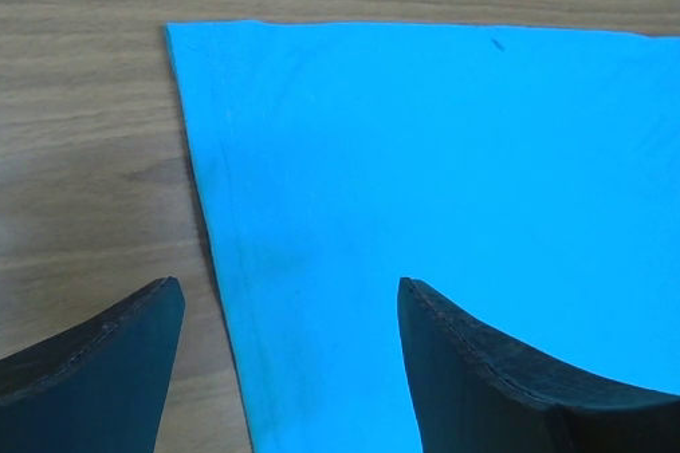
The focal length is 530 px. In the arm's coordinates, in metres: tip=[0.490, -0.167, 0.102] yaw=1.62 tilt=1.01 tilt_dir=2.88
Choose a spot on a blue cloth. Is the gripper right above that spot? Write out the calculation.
Blue cloth: pixel (542, 173)
Going straight down, the gripper lands at: (213, 279)
Offset right in the picture ≈ 0.195 m
Offset up in the picture ≈ 0.056 m
Picture right, in the arm's axes = (cos(yaw), sin(yaw)) = (cos(1.62), sin(1.62)) = (-0.049, 0.999)
Picture up, in the arm's axes = (-sin(yaw), cos(yaw)) = (-0.999, -0.049)
Move = offset right × picture right + offset up × picture up = 0.195 × (-0.049, 0.999) + 0.056 × (-0.999, -0.049) = (-0.065, 0.192) m
New position = tip + move = (0.490, -0.167) + (-0.065, 0.192) = (0.425, 0.025) m
Length of the move = √((-0.065)² + 0.192²) = 0.203 m
Lined up (within 0.02 m)? 0.203 ≥ 0.02, so no
